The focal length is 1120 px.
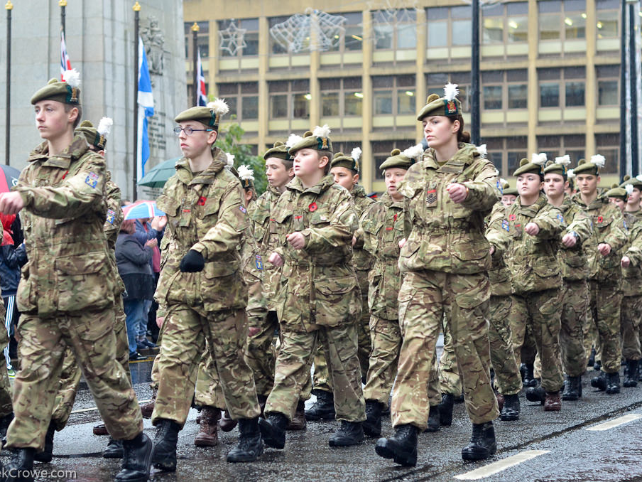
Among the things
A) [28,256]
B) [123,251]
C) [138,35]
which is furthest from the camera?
[138,35]

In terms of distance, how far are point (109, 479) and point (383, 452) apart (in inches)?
62.8

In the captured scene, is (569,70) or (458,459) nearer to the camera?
(458,459)

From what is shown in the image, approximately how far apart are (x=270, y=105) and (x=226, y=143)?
67.2ft

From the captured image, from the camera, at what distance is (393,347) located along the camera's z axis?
8.86 meters

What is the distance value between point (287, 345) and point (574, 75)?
149ft

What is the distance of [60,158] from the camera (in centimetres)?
631

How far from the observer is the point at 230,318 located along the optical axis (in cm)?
702

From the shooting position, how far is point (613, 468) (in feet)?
22.3

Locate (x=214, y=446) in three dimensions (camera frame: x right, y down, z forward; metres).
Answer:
(-0.74, 1.42, 7.77)

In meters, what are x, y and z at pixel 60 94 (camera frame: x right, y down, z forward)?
(-1.49, -0.83, 6.41)

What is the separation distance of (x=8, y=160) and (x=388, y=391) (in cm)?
1409

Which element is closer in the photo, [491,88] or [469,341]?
[469,341]

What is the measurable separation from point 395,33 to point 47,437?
154ft

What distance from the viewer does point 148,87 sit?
21915mm

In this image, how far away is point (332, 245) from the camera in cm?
767

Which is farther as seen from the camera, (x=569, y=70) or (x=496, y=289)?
(x=569, y=70)

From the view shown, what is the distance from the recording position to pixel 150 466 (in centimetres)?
634

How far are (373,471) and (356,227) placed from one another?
6.30ft

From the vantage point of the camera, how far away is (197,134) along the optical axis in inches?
285

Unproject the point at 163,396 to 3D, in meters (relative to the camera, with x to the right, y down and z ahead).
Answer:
(-0.94, 0.93, 6.73)

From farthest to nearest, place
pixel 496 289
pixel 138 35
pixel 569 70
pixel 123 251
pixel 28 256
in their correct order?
1. pixel 569 70
2. pixel 138 35
3. pixel 123 251
4. pixel 496 289
5. pixel 28 256

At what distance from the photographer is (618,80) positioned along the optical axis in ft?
164
